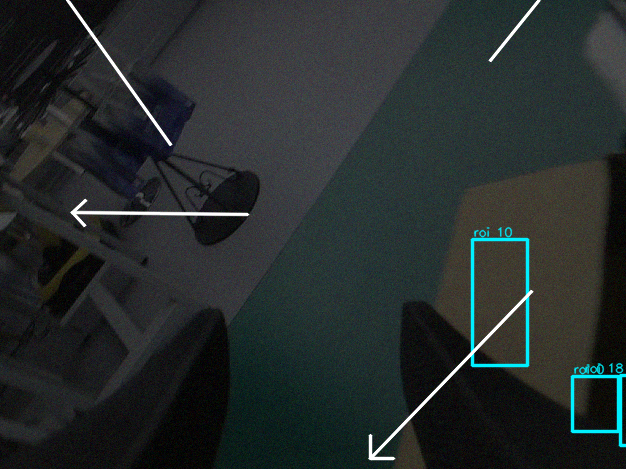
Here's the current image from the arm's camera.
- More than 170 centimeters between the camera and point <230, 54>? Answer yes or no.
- Yes.
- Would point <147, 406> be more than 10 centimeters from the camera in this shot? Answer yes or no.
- No.
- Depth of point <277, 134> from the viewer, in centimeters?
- Approx. 253.0 centimeters.
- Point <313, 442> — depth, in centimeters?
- Approx. 53.7 centimeters.
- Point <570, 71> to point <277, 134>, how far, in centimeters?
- Approx. 204.3 centimeters.
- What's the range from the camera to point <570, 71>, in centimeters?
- Approx. 57.4 centimeters.
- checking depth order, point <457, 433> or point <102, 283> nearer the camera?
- Point <457, 433>.
